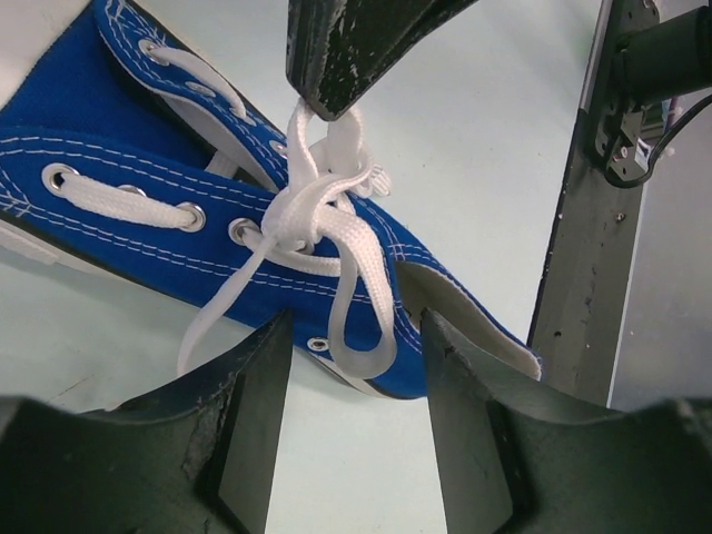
lateral delta fingertips to the shoe at (x=145, y=175)
a) 5.8 cm left
b) 5.8 cm right
=> a)
Compute the depth of the shoe at (x=145, y=175) in camera coordinates.
a) 22.5 cm
b) 12.0 cm
=> b)
